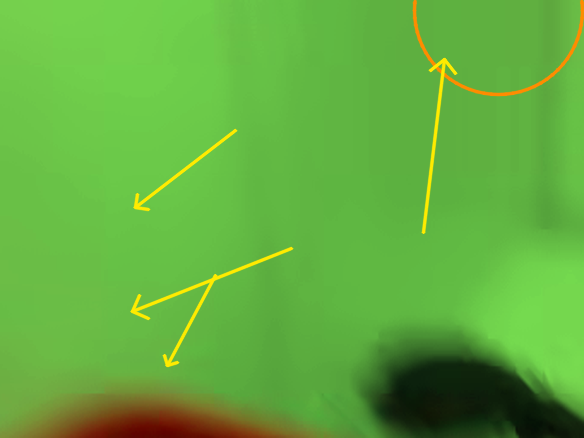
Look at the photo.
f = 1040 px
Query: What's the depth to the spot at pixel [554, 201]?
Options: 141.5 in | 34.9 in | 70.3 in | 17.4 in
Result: 34.9 in
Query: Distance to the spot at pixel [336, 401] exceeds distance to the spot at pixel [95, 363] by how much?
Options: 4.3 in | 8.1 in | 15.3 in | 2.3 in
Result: 8.1 in
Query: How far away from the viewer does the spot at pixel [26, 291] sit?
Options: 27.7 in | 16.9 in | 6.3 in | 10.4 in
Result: 16.9 in
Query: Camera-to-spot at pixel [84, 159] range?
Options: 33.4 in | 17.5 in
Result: 17.5 in
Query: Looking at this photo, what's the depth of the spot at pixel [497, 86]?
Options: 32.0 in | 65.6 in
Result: 32.0 in
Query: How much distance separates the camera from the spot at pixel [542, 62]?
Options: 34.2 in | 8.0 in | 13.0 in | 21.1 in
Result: 34.2 in
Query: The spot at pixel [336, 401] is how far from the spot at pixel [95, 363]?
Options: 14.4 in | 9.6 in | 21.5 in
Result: 9.6 in
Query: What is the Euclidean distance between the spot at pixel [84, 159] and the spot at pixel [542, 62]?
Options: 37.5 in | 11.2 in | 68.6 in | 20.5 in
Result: 20.5 in
